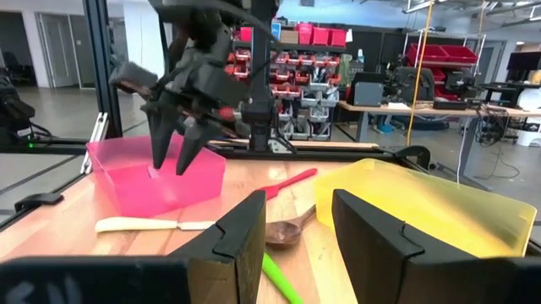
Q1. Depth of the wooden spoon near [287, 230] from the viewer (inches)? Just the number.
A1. 15.3

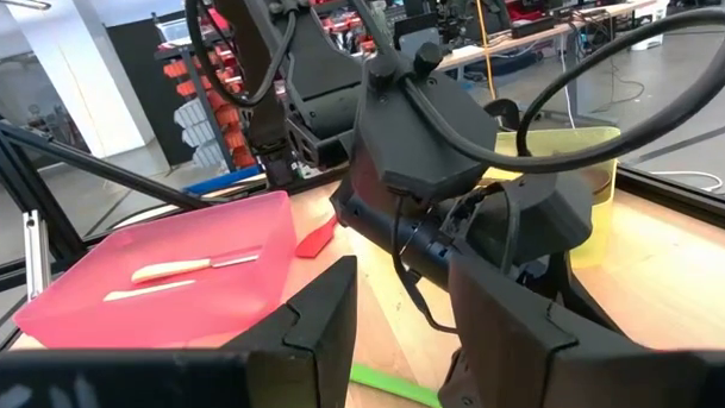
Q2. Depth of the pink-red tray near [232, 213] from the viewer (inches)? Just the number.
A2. 19.9

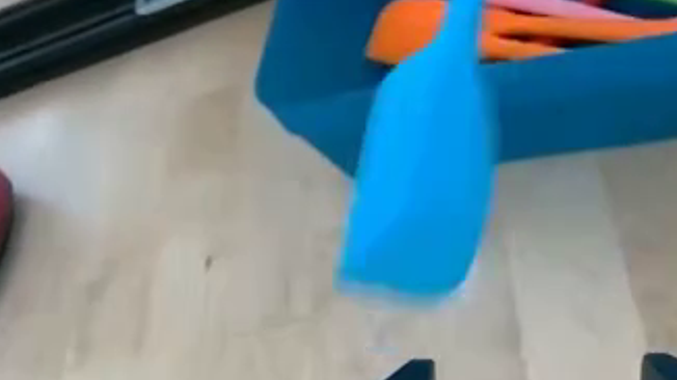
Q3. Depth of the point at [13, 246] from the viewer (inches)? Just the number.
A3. 17.2

